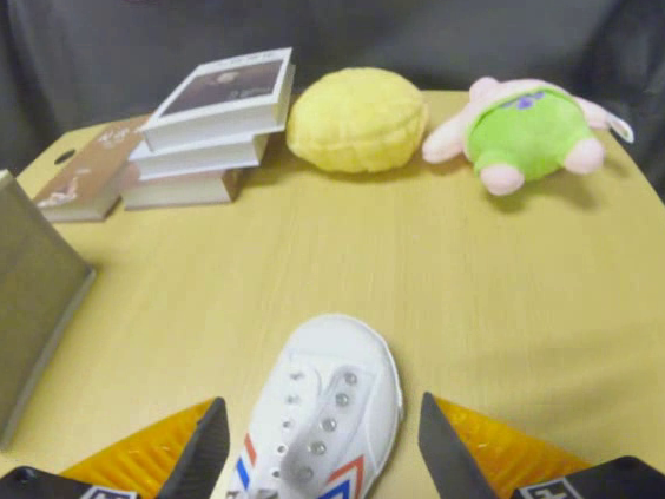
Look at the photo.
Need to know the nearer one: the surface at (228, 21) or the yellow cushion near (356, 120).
the yellow cushion near (356, 120)

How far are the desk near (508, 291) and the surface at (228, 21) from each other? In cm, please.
approximately 78.4 cm

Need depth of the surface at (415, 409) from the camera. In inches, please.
approximately 9.4 in

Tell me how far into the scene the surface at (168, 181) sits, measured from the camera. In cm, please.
approximately 42.9 cm

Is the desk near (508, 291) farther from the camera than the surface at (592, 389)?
yes

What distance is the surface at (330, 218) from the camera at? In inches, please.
approximately 15.5 in

